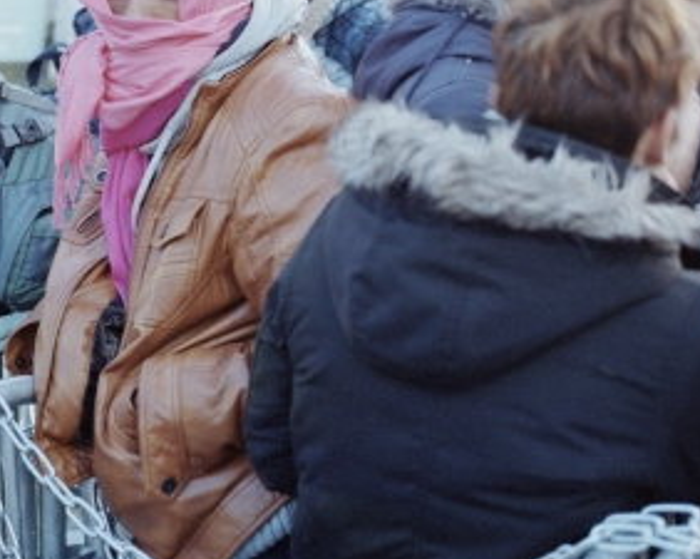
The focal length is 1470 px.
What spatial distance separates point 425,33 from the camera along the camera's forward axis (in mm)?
2279

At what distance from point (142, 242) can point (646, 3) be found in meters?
1.09

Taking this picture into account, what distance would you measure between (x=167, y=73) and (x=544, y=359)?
43.5 inches

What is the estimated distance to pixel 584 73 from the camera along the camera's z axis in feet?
5.90

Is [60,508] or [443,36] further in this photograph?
[60,508]

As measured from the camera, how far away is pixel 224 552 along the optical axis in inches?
98.7

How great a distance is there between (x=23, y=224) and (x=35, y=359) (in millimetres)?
645

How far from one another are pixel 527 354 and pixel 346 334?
0.82 ft

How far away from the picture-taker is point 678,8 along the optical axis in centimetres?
184

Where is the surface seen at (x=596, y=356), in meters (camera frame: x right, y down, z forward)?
(0.31, 0.09, 1.84)

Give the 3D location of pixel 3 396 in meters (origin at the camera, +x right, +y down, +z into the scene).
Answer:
(-0.65, 0.22, 2.78)

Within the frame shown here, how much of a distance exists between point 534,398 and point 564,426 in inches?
2.0

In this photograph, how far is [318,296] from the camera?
2.04m

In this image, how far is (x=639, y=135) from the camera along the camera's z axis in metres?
1.84

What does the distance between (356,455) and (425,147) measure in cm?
44

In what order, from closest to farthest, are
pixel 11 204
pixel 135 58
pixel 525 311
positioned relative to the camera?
pixel 525 311 → pixel 135 58 → pixel 11 204

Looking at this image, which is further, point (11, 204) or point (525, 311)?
point (11, 204)

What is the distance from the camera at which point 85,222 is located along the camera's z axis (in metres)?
2.91

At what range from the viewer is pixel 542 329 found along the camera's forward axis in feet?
5.93

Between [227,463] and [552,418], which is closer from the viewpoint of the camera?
[552,418]

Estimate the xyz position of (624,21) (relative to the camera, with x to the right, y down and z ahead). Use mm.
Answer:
(337, -317, 1793)

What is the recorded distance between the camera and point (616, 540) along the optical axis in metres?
1.89

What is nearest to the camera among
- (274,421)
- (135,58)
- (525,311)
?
(525,311)
